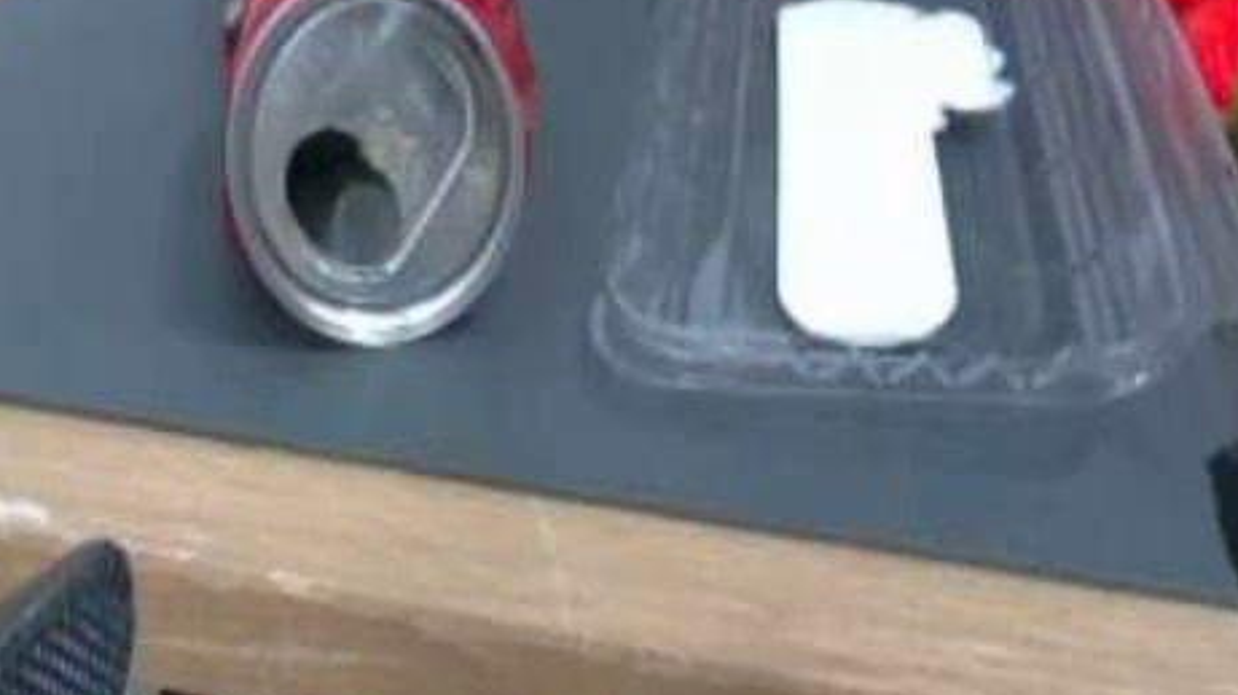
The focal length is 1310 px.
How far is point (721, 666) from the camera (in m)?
0.20
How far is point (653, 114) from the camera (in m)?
0.29
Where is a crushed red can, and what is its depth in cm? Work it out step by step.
Location: (382, 111)
Endpoints: (235, 23), (522, 31)
Size in pixels = sqrt((522 - 235)^2 + (31 - 23)^2) = 287 px
True size ≈ 5.0 cm
Depth = focal length * true size / size in pixels = 1310 * 5.0 / 287 = 22.8 cm
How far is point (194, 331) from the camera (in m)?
0.25
